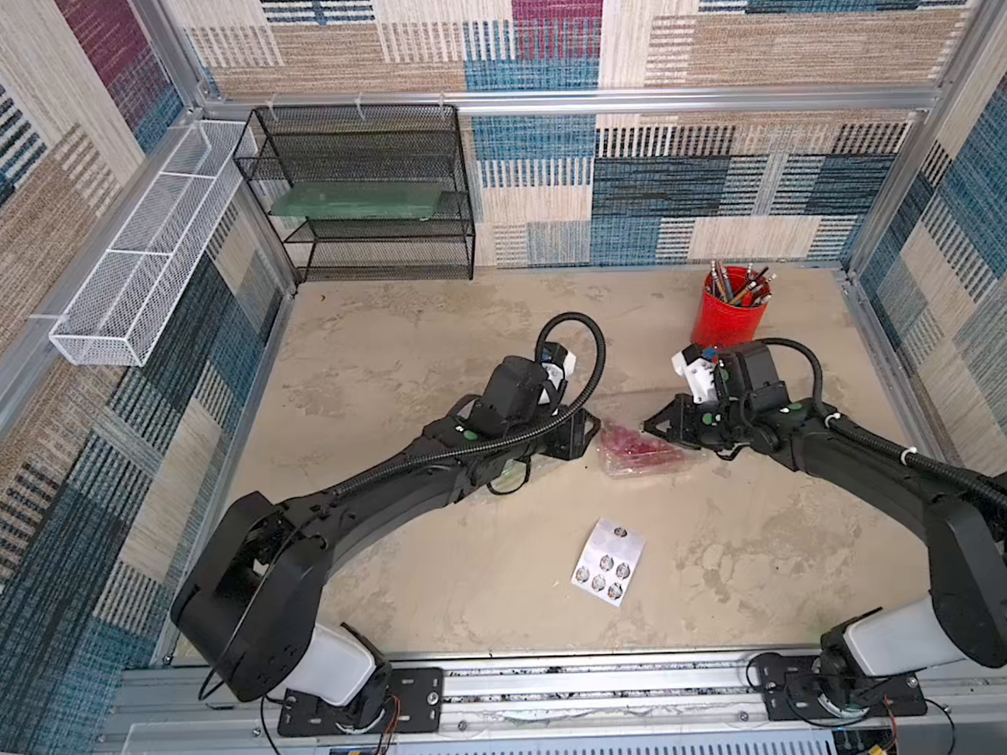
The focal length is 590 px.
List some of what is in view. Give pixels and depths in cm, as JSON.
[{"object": "pencils in red cup", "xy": [756, 290], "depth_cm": 98.5}, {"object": "black wire mesh shelf", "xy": [373, 194], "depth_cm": 100.8}, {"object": "aluminium base rail", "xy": [585, 714], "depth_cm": 74.1}, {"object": "white wire mesh basket", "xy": [111, 325], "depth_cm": 70.4}, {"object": "green mat on shelf", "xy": [310, 200], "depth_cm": 99.3}]
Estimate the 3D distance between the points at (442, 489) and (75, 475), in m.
0.48
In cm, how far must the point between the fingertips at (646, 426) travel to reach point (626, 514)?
14.1
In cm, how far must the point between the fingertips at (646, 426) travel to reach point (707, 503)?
16.2
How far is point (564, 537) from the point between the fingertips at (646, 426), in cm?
20.5
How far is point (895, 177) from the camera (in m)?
1.08
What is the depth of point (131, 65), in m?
0.81
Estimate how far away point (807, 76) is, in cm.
95.5
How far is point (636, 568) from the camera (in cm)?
83.7
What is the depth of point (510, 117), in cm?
100.6
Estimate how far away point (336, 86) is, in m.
0.95
